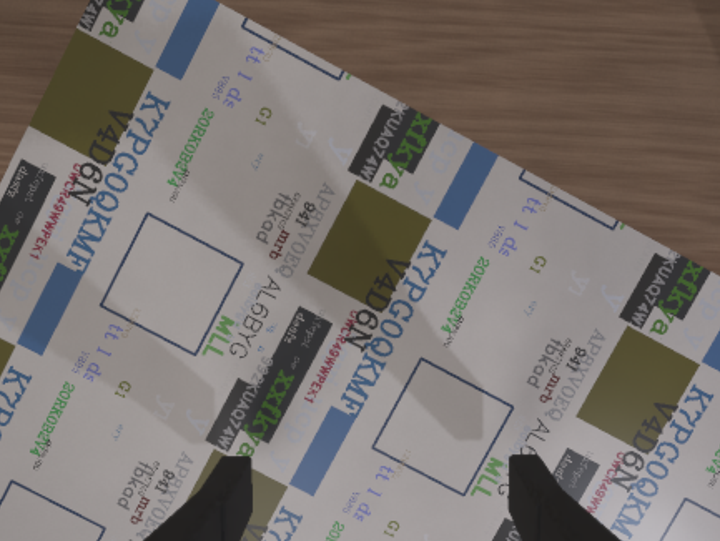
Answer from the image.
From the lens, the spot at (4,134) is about 0.181 m away.
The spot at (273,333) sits 0.184 m from the camera.
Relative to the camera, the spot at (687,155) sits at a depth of 0.176 m.
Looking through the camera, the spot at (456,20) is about 0.175 m away.
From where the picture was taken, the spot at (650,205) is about 0.178 m away.
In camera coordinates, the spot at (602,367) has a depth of 0.182 m.
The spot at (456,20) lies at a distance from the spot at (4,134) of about 0.144 m.
